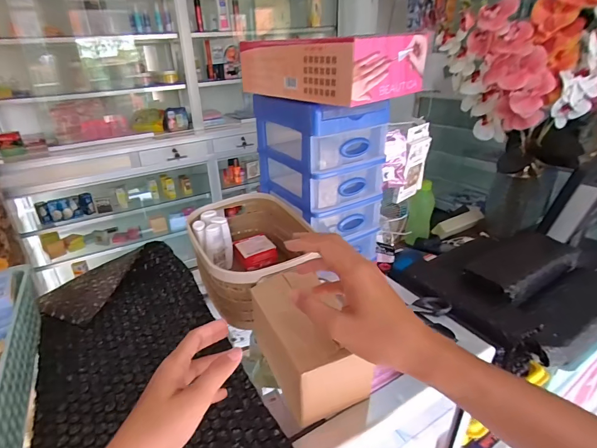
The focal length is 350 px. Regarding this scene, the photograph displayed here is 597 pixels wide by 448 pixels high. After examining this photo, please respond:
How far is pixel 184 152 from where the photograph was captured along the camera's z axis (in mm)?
1642

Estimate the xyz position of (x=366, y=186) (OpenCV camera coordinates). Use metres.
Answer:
(0.103, -0.057, 0.544)

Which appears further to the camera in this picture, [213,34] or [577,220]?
[213,34]

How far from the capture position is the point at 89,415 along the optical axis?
0.346 metres

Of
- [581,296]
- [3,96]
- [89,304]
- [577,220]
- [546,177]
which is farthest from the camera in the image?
[3,96]

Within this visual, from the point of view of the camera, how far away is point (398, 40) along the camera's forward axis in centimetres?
39.7

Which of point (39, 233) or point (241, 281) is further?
point (39, 233)

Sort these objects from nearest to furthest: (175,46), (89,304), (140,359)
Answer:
(140,359) → (89,304) → (175,46)

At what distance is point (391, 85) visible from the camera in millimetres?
417

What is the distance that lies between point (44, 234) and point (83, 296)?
1.396 metres

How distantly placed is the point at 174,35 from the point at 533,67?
1.467m

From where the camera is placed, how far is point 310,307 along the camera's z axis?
288 millimetres

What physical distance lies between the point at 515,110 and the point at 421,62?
636mm

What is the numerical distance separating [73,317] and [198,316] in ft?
0.578

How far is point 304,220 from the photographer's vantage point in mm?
509

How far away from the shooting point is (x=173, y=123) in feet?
5.747

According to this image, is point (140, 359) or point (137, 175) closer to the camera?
point (140, 359)

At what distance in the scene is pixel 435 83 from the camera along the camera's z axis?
261.1 cm

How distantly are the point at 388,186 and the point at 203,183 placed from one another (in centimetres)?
156.1

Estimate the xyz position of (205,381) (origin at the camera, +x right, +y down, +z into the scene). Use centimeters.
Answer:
(-7.6, 12.7, 27.4)

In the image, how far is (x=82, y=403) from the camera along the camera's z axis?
0.357 m

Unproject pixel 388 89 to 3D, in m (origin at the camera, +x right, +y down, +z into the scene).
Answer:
(0.104, -0.157, 0.416)

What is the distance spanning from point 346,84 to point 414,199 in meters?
0.771
